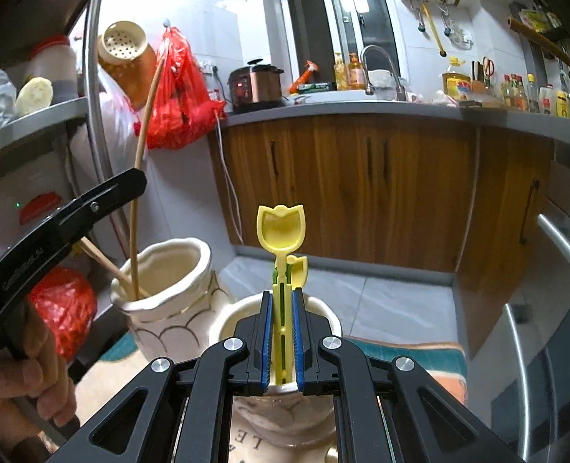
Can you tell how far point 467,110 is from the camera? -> The camera is 55.0cm from point 467,110.
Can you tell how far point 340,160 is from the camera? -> The camera is 88.9cm from point 340,160.
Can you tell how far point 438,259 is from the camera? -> The camera is 88.1cm from point 438,259.
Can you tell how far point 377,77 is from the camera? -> The camera is 108.2cm from point 377,77.
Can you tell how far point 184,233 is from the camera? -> The camera is 104.7cm from point 184,233.
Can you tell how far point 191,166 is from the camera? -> The camera is 103.6cm from point 191,166.
